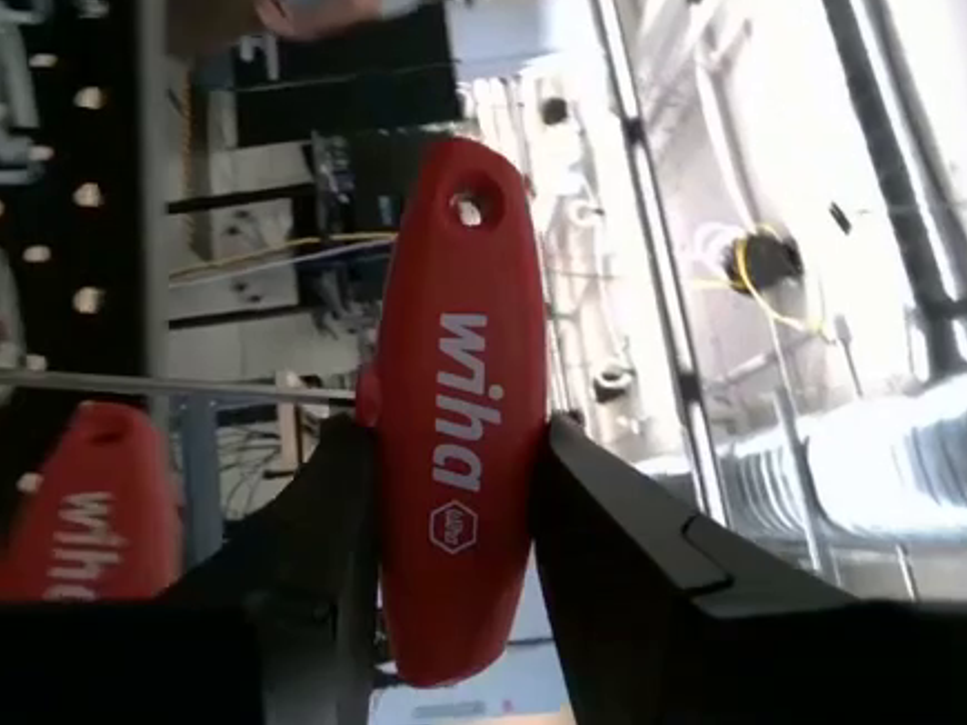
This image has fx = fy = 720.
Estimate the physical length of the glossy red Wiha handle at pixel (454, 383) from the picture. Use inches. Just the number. 2.9
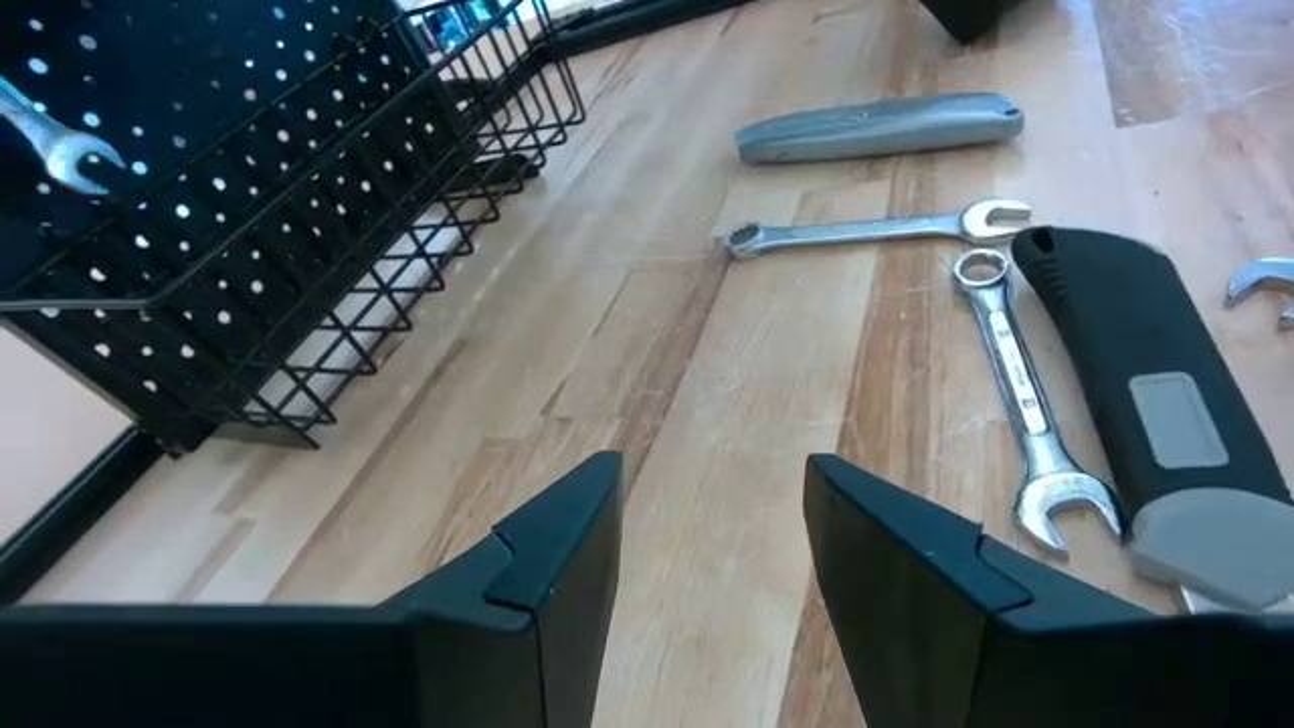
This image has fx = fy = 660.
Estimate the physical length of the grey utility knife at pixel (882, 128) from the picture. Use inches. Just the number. 5.5
